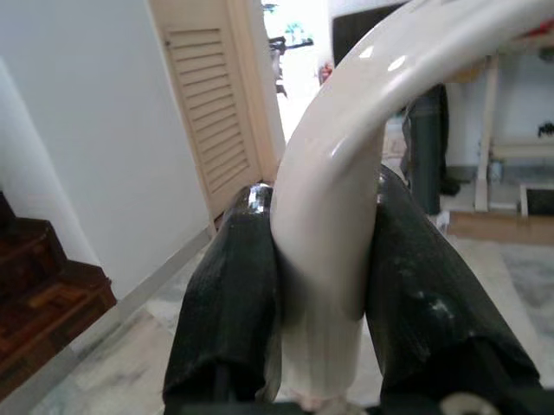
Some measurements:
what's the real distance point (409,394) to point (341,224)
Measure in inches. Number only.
2.5
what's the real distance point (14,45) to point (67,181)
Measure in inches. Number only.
14.3
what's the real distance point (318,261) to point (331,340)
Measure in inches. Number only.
1.0
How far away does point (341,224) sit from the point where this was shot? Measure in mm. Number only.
61
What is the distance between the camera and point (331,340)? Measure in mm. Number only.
81
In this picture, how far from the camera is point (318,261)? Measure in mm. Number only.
65
